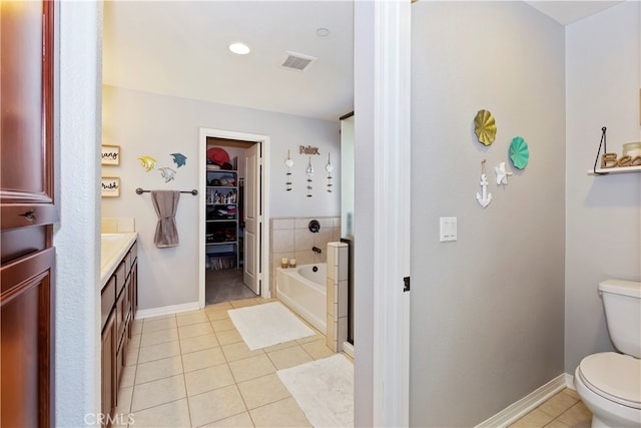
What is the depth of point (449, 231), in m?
1.32
